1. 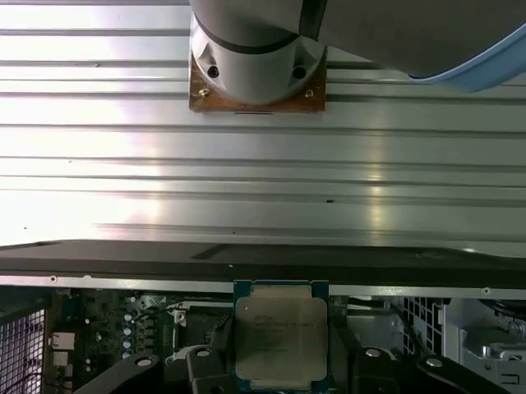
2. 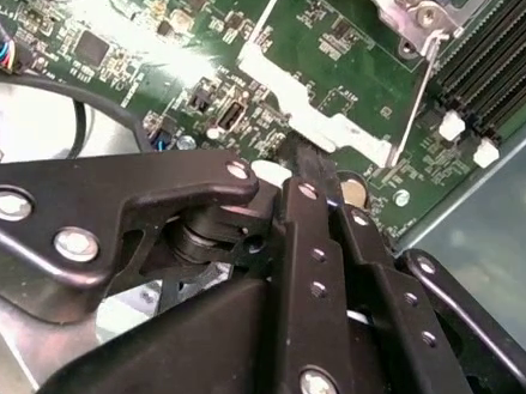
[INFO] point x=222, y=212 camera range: 11.1 centimetres
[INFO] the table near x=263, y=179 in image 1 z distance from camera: 38.0 centimetres
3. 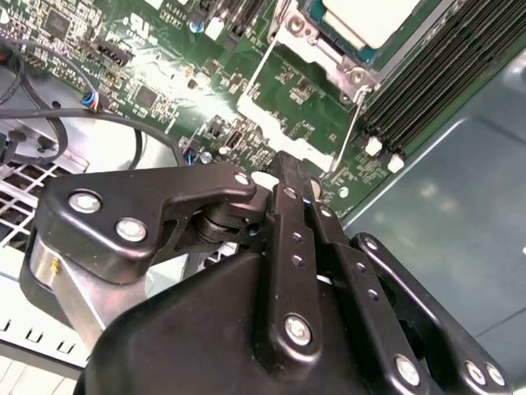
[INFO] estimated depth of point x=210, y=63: 19.1 centimetres
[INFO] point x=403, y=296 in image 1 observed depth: 20.1 centimetres
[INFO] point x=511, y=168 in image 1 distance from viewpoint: 37.0 centimetres
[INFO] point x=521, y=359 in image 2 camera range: 10.0 centimetres
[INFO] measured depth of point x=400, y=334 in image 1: 35.5 centimetres
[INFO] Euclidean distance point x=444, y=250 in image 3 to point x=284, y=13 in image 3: 21.6 centimetres
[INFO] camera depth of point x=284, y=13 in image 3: 17.3 centimetres
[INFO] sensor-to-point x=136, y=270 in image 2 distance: 9.9 centimetres
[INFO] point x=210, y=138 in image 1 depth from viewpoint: 38.5 centimetres
